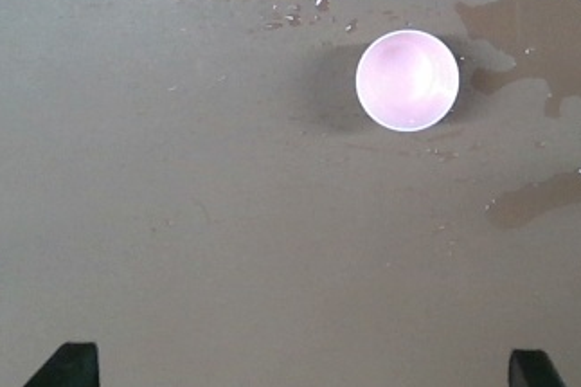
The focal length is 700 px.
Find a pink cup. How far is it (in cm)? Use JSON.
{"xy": [405, 72], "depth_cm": 54.1}
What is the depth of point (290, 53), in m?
0.606
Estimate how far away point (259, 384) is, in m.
0.653
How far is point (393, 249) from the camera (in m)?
0.631
